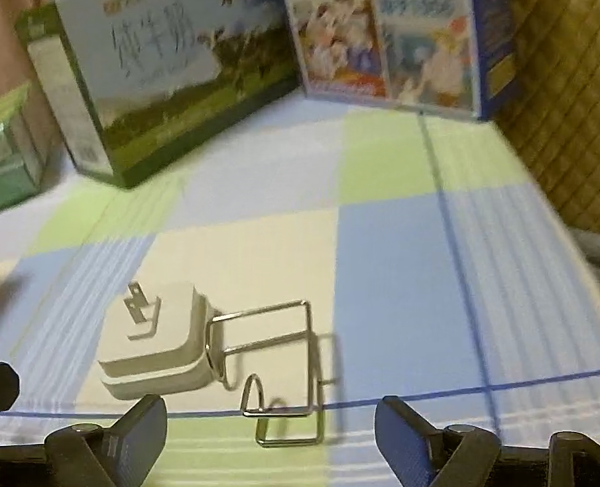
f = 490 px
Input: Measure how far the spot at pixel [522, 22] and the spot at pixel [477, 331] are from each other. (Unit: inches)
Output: Approximately 15.8 in.
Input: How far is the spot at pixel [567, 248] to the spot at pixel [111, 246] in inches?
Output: Approximately 13.3 in.
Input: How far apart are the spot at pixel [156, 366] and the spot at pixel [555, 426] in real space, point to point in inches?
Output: Approximately 7.8 in.
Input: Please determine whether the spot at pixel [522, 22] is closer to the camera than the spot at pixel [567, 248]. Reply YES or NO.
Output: NO.
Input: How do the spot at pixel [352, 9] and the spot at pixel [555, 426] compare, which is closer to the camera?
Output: The spot at pixel [555, 426].
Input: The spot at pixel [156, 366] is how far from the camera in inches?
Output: Approximately 9.6 in.
